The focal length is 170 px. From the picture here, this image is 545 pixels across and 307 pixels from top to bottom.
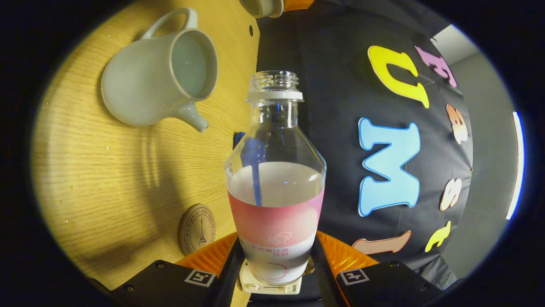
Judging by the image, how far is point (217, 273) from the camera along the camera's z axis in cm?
6.6

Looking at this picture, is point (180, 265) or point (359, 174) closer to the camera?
point (180, 265)

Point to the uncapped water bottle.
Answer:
(275,179)

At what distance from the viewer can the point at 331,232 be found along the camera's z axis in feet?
1.568

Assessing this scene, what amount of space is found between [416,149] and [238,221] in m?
0.674

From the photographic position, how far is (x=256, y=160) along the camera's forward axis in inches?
3.05

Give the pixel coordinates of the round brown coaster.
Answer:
[196,228]

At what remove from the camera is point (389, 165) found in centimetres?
46.0

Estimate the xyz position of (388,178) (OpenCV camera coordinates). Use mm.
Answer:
(401, 93, 460)

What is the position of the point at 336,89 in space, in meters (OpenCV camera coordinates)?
(0.220, -0.255, 0.502)

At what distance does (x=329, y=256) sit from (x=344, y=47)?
29.04 inches

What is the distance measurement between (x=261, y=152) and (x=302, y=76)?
1.839 ft

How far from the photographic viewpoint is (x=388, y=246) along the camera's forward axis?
1.426 feet

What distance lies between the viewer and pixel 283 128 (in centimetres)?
8.6

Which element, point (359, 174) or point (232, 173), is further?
point (359, 174)

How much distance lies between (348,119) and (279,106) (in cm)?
48.7

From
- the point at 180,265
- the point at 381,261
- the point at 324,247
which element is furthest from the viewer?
the point at 381,261

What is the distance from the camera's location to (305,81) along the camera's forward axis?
52.3 cm

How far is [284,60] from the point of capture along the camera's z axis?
53.2cm
